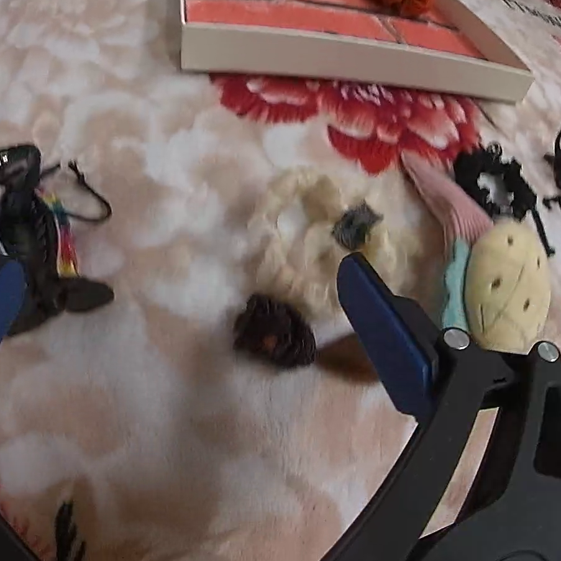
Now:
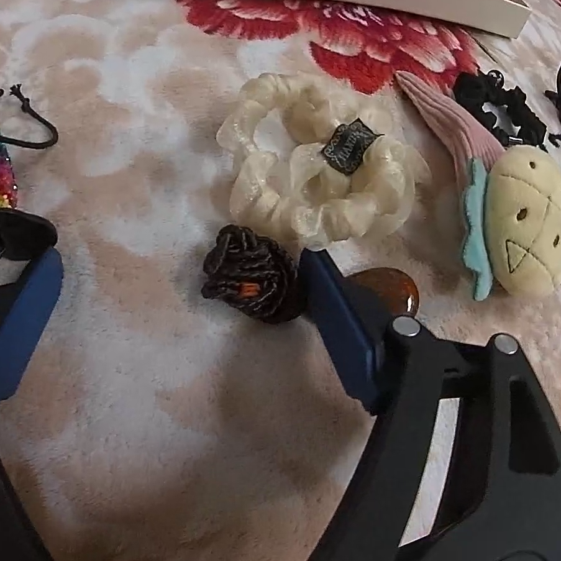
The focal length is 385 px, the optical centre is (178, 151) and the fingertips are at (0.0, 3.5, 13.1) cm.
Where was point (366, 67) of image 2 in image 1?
[375, 148]
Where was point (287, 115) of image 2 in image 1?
[304, 198]
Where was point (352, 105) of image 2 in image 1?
[360, 189]
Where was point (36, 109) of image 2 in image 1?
[90, 183]
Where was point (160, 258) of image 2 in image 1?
[197, 316]
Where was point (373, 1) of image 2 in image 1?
[386, 80]
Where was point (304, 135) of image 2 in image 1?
[317, 214]
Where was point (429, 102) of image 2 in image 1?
[427, 183]
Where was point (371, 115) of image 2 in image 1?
[376, 197]
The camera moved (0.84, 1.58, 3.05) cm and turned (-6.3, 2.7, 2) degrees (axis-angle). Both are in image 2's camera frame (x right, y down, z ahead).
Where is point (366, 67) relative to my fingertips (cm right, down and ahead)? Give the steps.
Match in image 1: (375, 148)
Lens distortion: too large to triangulate
Estimated depth ≈ 18.6 cm
Right of the camera ≈ 10.1 cm
Down from the camera ≈ -4.5 cm
Offset = (right, down, depth) - fingertips = (10.1, -4.5, 18.6) - (0.0, 3.5, 13.1) = (10.1, -8.0, 5.5) cm
Between the fingers? no
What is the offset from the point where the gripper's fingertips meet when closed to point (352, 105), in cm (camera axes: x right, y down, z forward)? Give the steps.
Match in image 1: (360, 189)
Lens distortion: too large to triangulate
Estimated depth ≈ 15.4 cm
Right of the camera ≈ 7.5 cm
Down from the camera ≈ -2.0 cm
Offset = (right, down, depth) - fingertips = (7.5, -2.0, 15.4) - (0.0, 3.5, 13.1) = (7.5, -5.5, 2.3) cm
Between the fingers? no
